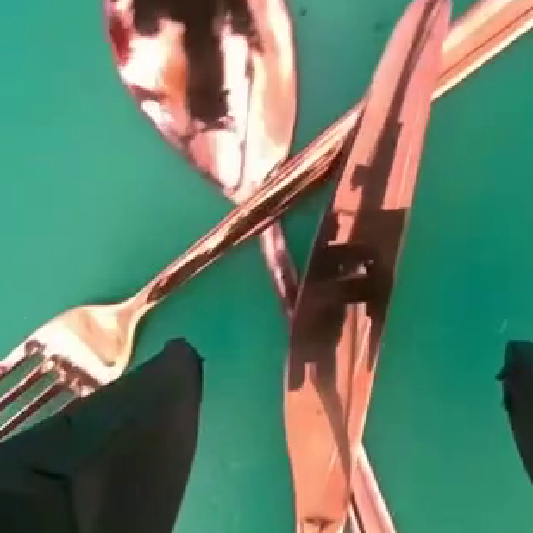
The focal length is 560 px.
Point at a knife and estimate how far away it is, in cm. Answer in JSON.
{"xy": [338, 323], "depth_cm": 11.3}
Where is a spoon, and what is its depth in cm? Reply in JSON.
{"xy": [200, 28], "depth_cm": 11.3}
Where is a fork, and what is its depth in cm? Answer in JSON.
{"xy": [78, 349], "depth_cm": 12.3}
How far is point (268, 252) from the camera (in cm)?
12.2
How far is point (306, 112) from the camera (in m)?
0.118
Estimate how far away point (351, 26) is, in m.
0.116
